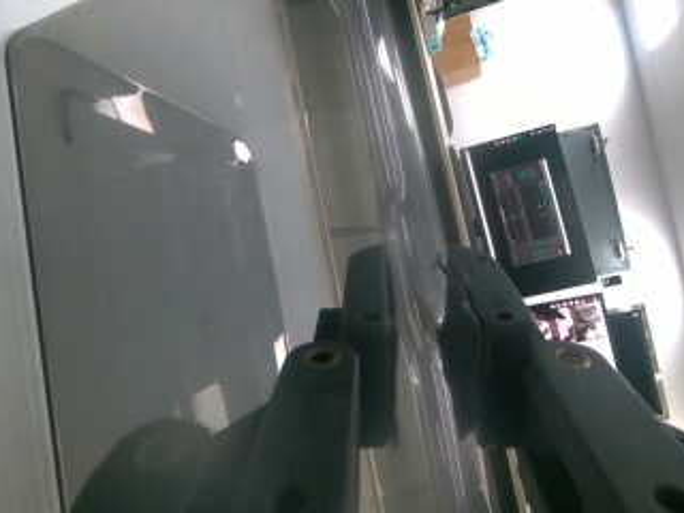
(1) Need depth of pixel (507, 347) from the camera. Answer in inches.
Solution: 2.8 inches.
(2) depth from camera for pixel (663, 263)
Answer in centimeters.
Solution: 359.9 centimeters.
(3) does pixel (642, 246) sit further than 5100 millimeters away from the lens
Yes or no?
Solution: No.
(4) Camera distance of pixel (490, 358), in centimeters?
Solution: 7.2 centimeters.
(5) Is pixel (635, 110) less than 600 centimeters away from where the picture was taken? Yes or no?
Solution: Yes.
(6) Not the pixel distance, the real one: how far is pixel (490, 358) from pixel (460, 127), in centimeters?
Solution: 421.4 centimeters.
